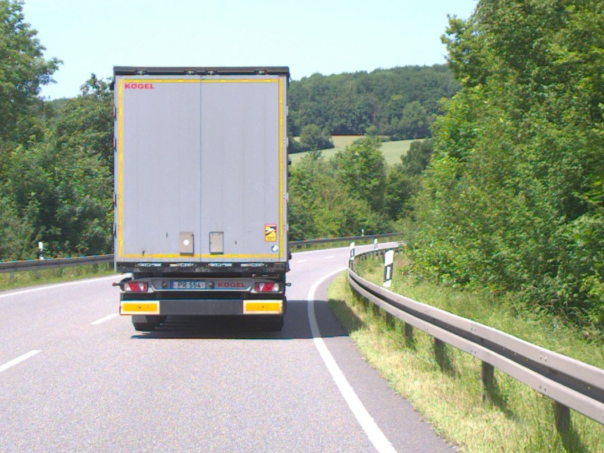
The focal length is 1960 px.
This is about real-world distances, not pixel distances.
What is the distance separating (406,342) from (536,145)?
990cm

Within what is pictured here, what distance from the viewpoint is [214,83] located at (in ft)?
90.4

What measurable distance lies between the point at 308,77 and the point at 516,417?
12.1m

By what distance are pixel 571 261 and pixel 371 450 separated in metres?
19.4

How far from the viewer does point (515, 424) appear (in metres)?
15.7

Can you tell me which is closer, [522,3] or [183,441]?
[183,441]

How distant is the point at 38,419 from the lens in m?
16.1

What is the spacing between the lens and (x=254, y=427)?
51.2ft

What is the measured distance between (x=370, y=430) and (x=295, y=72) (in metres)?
12.8

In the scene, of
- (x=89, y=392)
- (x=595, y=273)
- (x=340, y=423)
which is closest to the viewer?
(x=340, y=423)

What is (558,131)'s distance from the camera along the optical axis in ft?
107

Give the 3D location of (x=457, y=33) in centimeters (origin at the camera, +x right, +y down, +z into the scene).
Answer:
(513, -633, 6517)

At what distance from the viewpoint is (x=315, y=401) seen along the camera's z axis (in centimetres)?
1801

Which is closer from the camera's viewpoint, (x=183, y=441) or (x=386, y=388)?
(x=183, y=441)

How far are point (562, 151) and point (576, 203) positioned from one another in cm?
123

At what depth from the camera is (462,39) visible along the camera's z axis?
6547 centimetres

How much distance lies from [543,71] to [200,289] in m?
16.7

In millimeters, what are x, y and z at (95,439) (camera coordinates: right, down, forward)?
(-1535, 1571, 14506)

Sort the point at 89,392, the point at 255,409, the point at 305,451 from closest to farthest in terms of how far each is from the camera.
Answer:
the point at 305,451 < the point at 255,409 < the point at 89,392

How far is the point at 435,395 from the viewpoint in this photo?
58.4 ft

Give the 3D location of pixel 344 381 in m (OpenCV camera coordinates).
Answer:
(0.43, 1.57, 20.07)

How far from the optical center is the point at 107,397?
59.8 feet

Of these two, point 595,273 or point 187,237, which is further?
point 595,273
